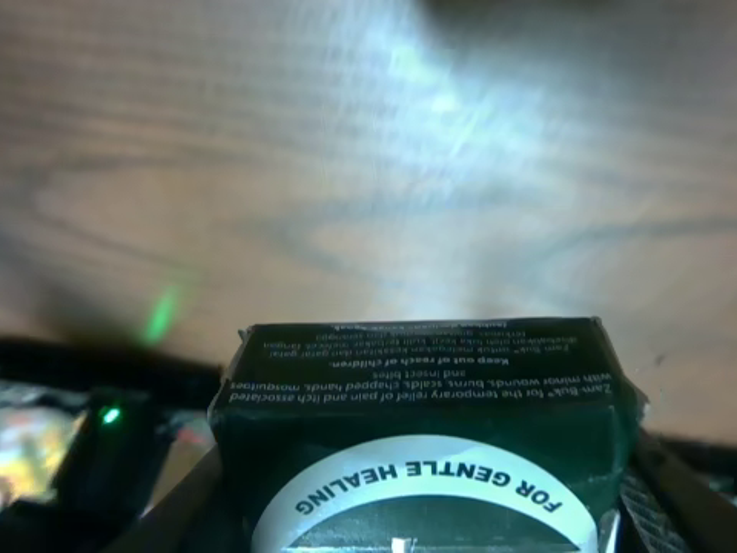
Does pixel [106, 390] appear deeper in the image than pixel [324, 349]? yes
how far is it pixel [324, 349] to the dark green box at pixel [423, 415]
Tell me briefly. The 3D distance between pixel [324, 349] and the dark green box at pixel [423, 415] comes to 1.9 cm.
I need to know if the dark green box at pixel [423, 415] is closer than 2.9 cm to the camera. no
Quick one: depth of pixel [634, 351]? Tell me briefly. Pixel [634, 351] lies at roughly 20.9 cm from the camera.
